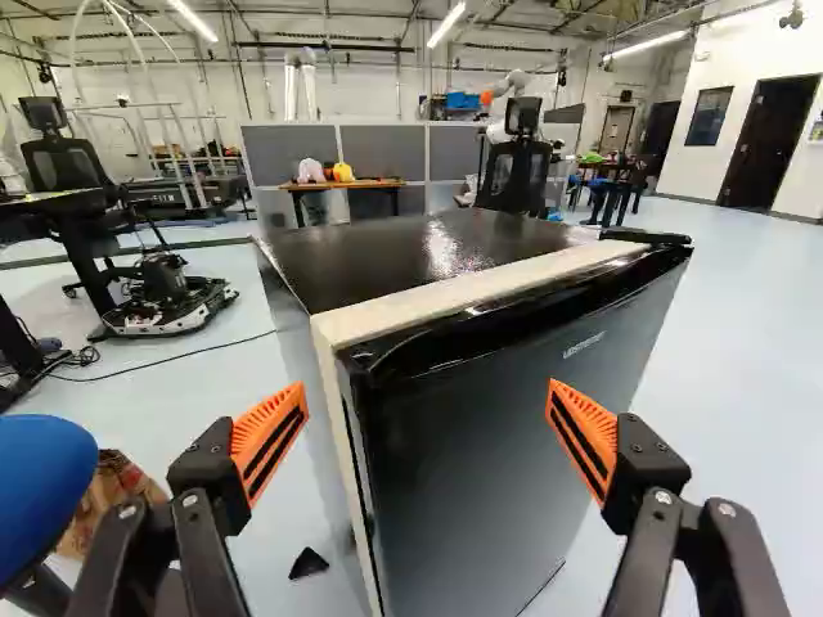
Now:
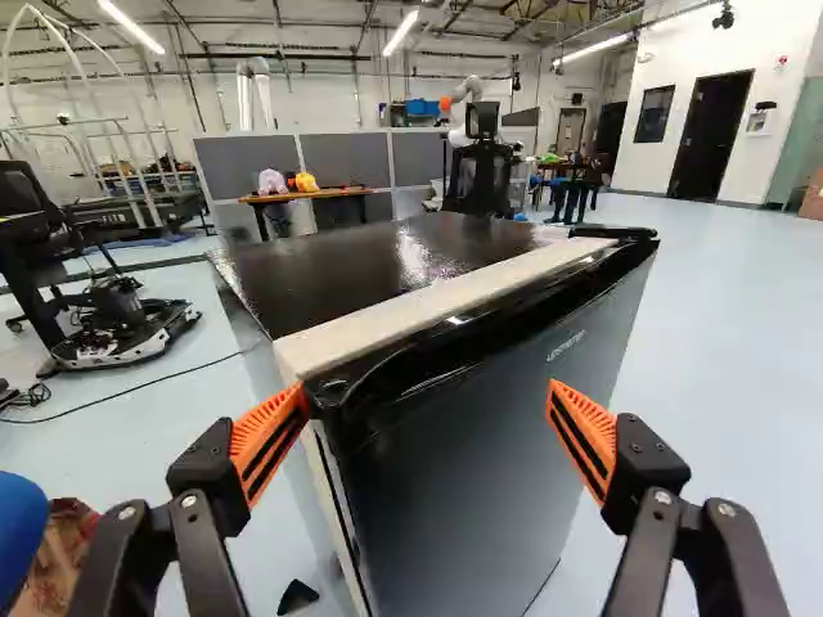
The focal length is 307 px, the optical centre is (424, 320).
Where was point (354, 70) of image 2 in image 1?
[397, 61]
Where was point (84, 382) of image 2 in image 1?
[130, 348]
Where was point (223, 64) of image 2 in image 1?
[272, 54]
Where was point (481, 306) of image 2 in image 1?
[501, 299]
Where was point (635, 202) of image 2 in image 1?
[681, 208]
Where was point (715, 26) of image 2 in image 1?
[782, 25]
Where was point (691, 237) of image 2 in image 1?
[739, 248]
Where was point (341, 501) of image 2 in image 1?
[361, 470]
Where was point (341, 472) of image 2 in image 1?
[364, 439]
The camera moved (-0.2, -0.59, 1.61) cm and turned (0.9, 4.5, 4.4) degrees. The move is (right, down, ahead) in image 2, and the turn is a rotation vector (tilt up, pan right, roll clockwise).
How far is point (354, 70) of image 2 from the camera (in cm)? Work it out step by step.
Same point in image 1: (397, 61)
Lens distortion: small
Without the rotation = (397, 61) rotated by (-0.9, -4.5, -4.4) degrees = (353, 70)
Parallax in x = 353 − 354 = -1 px, too small to triangulate
Depth by eye ≈ 642.3 cm
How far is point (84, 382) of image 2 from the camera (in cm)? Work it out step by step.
Same point in image 1: (130, 348)
Lens distortion: too large to triangulate
Depth by eye ≈ 154.1 cm
